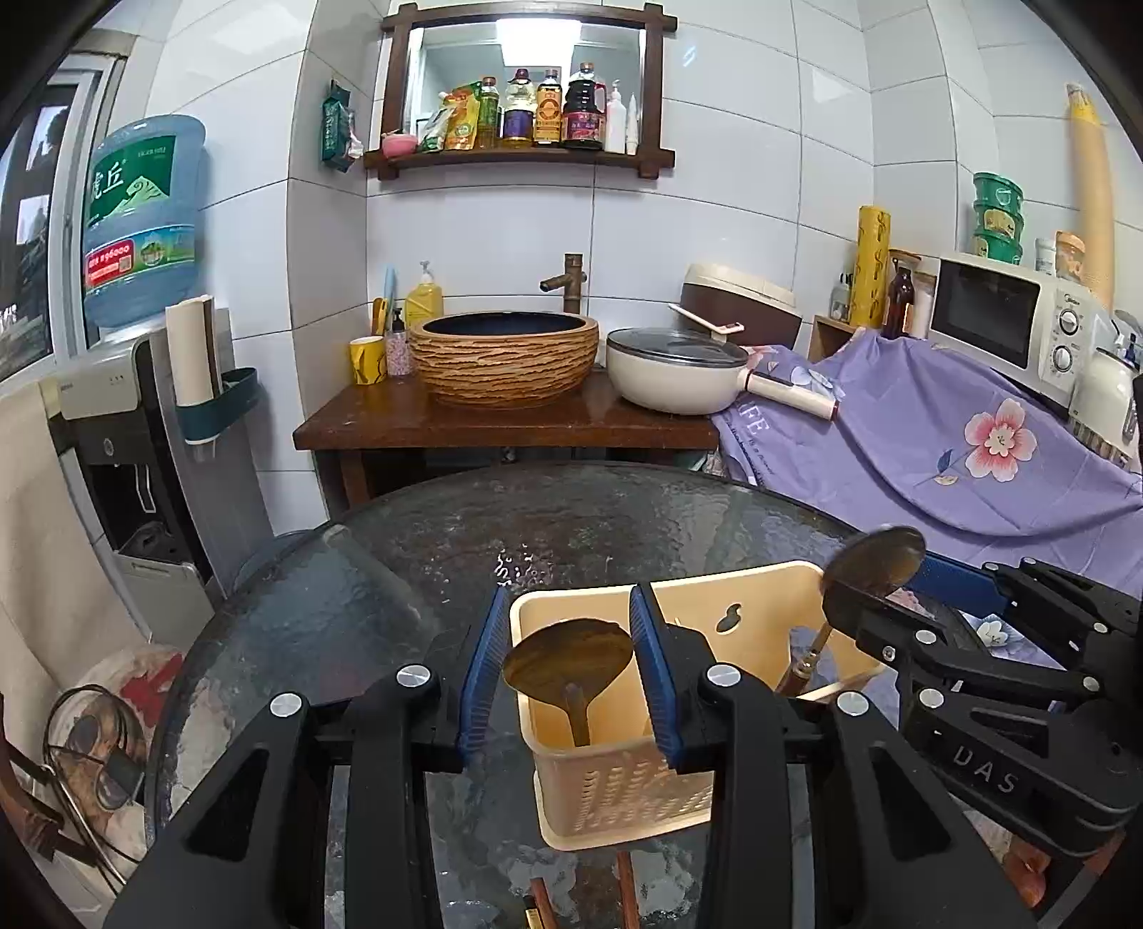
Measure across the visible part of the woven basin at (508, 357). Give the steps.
Actual span: about 34.3 cm
Edge pixels: (413, 359), (594, 359)
Span in the image = 594 - 413 = 181 px
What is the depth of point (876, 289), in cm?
88.9
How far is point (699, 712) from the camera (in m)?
0.070
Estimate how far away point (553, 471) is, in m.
0.604
